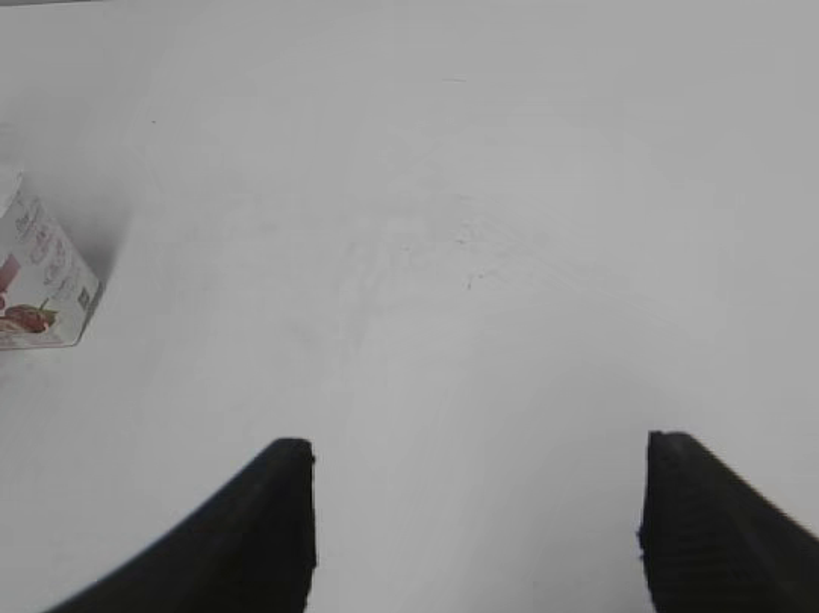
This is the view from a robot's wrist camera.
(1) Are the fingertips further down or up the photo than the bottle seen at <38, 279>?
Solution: down
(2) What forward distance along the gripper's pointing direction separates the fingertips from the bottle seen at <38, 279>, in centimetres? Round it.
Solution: approx. 29 cm
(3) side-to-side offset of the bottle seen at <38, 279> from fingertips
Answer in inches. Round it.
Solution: left 9 in
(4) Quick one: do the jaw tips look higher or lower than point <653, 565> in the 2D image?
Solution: higher
